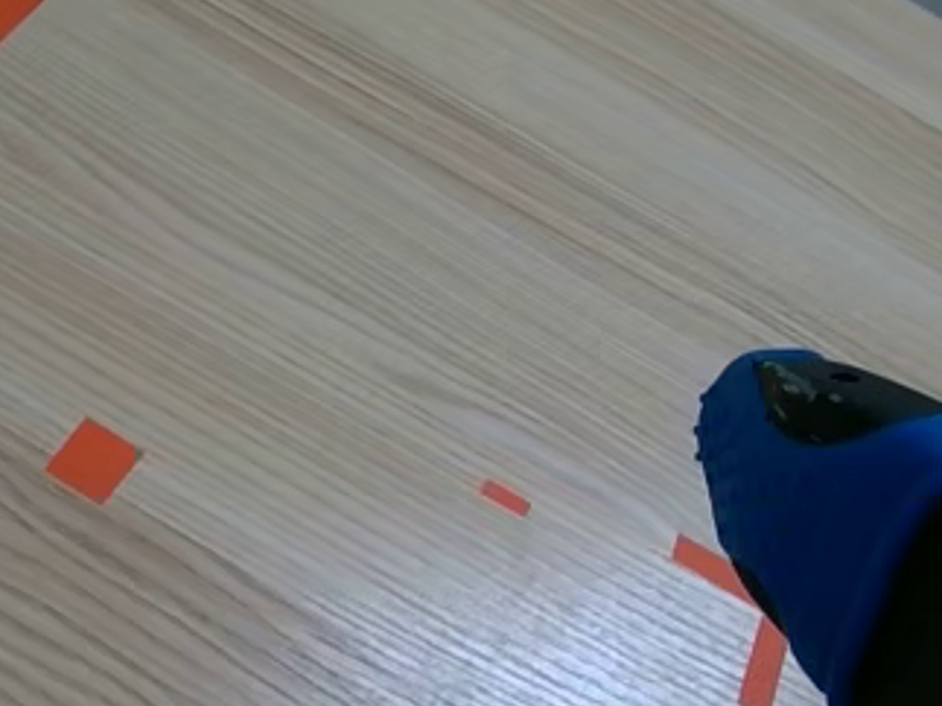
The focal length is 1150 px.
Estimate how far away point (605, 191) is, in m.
0.41
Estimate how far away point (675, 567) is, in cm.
35.0
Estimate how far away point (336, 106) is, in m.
0.40
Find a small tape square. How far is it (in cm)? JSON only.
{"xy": [88, 459], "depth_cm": 31.4}
